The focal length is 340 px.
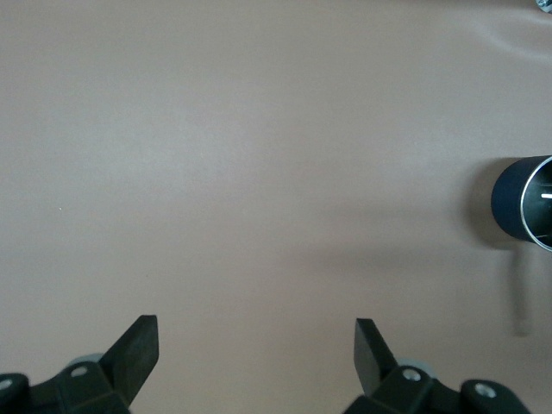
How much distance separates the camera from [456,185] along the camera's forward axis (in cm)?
63.0

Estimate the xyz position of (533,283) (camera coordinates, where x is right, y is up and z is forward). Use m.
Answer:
(0.495, -0.141, 0.643)

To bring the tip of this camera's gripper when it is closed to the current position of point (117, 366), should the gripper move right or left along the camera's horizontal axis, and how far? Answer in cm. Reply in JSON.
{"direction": "left", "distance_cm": 4.6}

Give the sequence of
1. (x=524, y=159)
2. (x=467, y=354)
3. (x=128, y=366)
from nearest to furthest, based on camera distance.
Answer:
(x=128, y=366), (x=524, y=159), (x=467, y=354)

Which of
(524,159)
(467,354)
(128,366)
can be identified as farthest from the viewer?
(467,354)

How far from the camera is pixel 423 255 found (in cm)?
63.8

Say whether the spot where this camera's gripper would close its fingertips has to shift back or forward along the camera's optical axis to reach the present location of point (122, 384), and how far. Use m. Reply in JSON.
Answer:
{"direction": "back", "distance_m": 0.045}

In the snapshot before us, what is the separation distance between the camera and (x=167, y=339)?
2.121ft

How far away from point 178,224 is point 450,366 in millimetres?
597

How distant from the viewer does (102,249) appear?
633mm

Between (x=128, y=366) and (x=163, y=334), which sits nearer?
(x=128, y=366)

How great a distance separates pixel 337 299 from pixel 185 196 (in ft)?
1.148

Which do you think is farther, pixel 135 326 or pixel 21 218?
pixel 21 218

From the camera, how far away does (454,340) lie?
650 millimetres

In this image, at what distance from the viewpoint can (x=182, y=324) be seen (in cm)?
64.5

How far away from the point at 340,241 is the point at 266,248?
0.463 ft

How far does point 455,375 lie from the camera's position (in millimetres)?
654

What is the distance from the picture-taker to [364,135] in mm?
622

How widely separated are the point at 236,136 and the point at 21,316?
542 mm

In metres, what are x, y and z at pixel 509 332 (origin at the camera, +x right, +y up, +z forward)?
(0.452, -0.239, 0.649)

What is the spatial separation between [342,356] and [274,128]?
0.457 meters

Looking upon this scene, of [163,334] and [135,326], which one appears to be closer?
[135,326]

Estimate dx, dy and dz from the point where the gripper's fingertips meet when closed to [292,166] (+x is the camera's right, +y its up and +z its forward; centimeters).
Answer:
(3.7, 14.4, 46.1)

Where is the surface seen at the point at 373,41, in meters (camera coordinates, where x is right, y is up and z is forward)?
(0.175, 0.310, 0.610)

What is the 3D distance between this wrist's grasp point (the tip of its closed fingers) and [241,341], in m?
0.524

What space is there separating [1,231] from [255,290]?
0.496 m

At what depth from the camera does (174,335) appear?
0.646 meters
